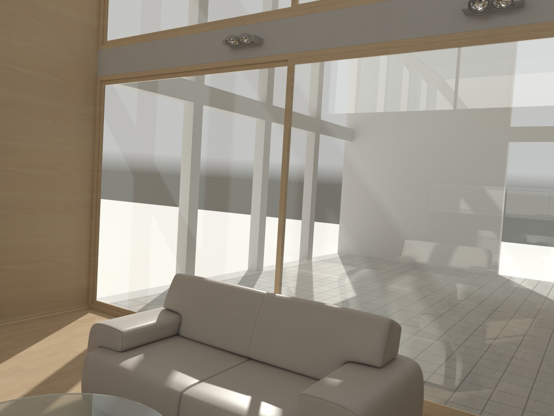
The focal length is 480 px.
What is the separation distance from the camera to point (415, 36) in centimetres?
347

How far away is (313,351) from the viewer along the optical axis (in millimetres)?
2920

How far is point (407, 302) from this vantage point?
11.6 ft

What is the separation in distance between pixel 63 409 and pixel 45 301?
3.12m

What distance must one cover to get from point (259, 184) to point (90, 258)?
2.57 metres

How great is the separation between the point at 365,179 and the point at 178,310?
1728 millimetres

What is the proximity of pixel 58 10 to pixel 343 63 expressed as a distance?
10.7 feet

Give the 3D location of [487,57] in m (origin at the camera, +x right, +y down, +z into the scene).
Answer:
(1.41, -1.00, 3.20)

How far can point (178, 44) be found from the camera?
4810mm

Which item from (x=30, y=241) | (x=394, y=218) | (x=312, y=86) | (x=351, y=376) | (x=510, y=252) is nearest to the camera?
(x=351, y=376)

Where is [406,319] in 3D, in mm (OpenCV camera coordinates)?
(949, 818, 3530)

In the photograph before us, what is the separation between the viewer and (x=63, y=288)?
212 inches

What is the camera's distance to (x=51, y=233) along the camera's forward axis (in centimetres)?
523

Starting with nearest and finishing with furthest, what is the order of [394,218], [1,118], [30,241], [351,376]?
[351,376]
[394,218]
[1,118]
[30,241]

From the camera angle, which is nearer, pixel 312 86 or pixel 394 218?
pixel 394 218

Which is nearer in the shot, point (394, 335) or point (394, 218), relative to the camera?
point (394, 335)

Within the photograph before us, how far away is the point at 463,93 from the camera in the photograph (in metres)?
3.29

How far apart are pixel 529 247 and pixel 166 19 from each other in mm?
3989

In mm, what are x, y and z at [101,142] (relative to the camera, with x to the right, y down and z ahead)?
(-2030, -760, 5549)

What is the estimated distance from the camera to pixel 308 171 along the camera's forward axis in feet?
13.1

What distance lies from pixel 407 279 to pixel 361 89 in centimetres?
149

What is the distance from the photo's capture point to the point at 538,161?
304 centimetres

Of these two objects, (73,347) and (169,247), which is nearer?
(73,347)
